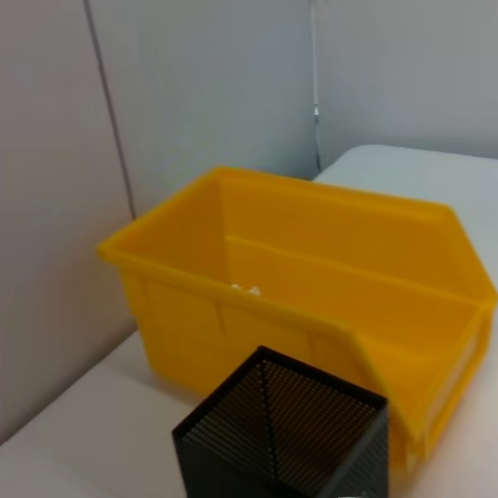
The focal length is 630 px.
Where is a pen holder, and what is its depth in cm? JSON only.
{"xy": [287, 436], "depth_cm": 34.6}
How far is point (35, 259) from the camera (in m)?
0.444
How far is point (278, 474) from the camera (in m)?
0.368
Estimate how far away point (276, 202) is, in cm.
47.8
